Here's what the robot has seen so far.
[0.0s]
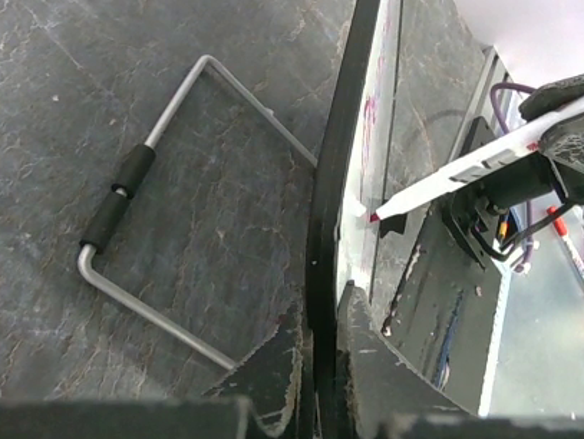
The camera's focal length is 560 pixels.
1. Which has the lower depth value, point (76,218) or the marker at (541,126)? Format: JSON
{"answer": "marker at (541,126)"}
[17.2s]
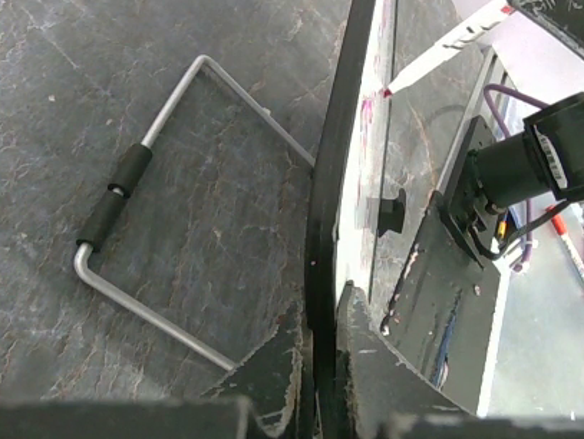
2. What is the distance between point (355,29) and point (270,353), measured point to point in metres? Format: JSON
{"answer_m": 0.078}
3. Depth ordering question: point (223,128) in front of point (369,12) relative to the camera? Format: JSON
{"answer": false}
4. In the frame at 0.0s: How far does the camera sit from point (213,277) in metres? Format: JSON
{"answer_m": 0.275}
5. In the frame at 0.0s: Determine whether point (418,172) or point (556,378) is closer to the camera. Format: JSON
{"answer": "point (418,172)"}
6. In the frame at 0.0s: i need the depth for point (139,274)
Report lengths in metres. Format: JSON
{"answer_m": 0.247}
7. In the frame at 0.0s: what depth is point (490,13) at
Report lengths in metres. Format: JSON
{"answer_m": 0.733}
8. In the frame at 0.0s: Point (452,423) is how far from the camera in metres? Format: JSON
{"answer_m": 0.031}
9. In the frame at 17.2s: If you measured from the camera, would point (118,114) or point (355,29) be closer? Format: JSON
{"answer": "point (355,29)"}
